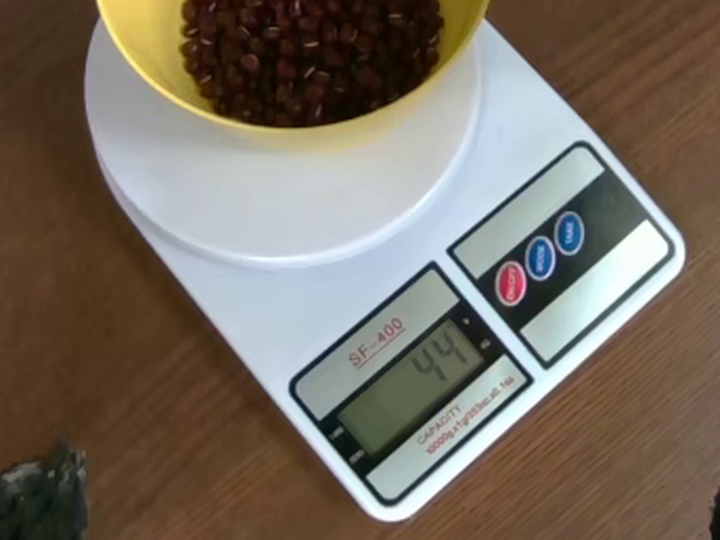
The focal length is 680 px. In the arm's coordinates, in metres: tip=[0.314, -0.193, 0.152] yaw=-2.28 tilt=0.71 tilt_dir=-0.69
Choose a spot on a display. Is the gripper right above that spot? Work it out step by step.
Display: pixel (425, 373)
Going straight down, the gripper lands at: (415, 460)
Offset right in the image: about 0.003 m
Offset up in the image: about 0.029 m
Image right, in the arm's axes = (cos(yaw), sin(yaw)) = (cos(-2.28), sin(-2.28)) = (-0.651, -0.759)
Image up, in the arm's axes = (-sin(yaw), cos(yaw)) = (0.759, -0.651)
Move = offset right * image right + offset up * image up = 0.003 * (-0.651, -0.759) + 0.029 * (0.759, -0.651) = (0.020, -0.021) m
Goal = tip + move = (0.314, -0.193) + (0.020, -0.021) = (0.334, -0.214) m
Distance to move = sqrt(0.020^2 + (-0.021)^2) = 0.029 m
Lined up (within 0.02 m)? 0.029 >= 0.02, so no
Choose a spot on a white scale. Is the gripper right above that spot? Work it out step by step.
White scale: pixel (413, 268)
Going straight down, the gripper lands at: (415, 460)
Offset right in the image: about -0.001 m
Offset up in the image: about 0.066 m
Image right, in the arm's axes = (cos(yaw), sin(yaw)) = (cos(-2.28), sin(-2.28)) = (-0.651, -0.759)
Image up, in the arm's axes = (-sin(yaw), cos(yaw)) = (0.759, -0.651)
Move = offset right * image right + offset up * image up = -0.001 * (-0.651, -0.759) + 0.066 * (0.759, -0.651) = (0.051, -0.042) m
Goal = tip + move = (0.314, -0.193) + (0.051, -0.042) = (0.365, -0.235) m
Distance to move = sqrt(0.051^2 + (-0.042)^2) = 0.066 m
Lined up (within 0.02 m)? 0.066 >= 0.02, so no
